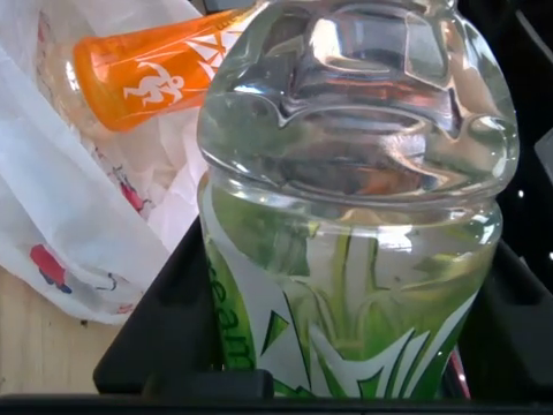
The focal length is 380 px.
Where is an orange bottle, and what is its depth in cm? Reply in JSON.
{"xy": [129, 76], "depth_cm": 26.6}
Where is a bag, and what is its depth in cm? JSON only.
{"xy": [54, 188], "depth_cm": 16.8}
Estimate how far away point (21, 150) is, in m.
0.155
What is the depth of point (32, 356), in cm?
17.0
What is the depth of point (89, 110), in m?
0.270
